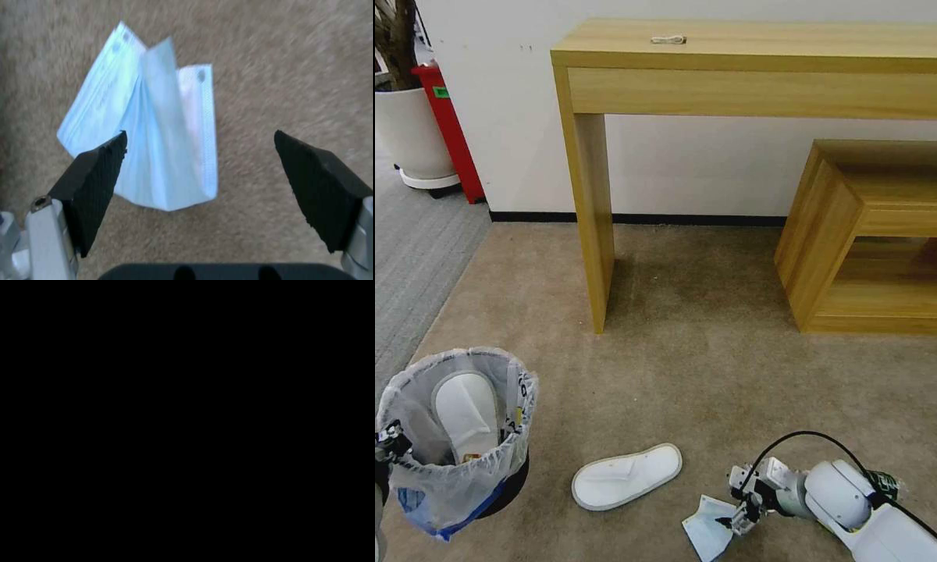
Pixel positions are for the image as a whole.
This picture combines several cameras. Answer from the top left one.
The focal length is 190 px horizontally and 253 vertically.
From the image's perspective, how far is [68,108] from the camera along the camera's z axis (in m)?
0.142

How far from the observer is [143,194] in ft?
0.447

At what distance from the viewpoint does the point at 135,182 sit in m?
0.137

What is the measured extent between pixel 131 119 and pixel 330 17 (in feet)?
0.522

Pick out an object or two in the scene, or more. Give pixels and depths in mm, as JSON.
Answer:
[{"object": "light blue mask", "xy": [155, 128], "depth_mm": 139}]

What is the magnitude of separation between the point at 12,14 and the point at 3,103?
55 mm

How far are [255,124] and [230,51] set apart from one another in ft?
0.148

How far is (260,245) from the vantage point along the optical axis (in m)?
0.130

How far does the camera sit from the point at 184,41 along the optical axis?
14.0 centimetres

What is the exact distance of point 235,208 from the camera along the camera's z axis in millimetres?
132

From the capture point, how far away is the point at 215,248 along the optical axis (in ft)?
0.431

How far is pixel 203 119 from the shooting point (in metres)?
0.135

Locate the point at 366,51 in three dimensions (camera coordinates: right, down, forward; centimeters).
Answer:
(13.1, -4.9, 13.3)

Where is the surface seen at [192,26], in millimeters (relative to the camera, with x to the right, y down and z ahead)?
(6, -65, 140)

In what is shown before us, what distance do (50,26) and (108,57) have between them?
0.052 m
